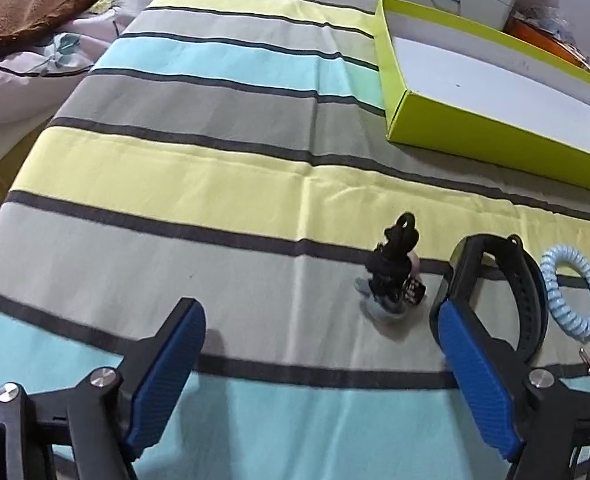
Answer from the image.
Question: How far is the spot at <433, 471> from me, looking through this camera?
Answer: About 10.9 centimeters

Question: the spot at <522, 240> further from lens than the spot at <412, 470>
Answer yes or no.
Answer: Yes

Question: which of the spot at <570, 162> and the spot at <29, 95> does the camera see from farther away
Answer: The spot at <29, 95>

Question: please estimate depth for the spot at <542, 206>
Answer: About 18.7 centimeters

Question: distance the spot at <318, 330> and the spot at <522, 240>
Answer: About 12.2 centimeters

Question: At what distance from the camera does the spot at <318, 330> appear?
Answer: About 13.5 centimeters

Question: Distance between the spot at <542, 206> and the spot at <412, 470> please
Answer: About 17.0 centimeters

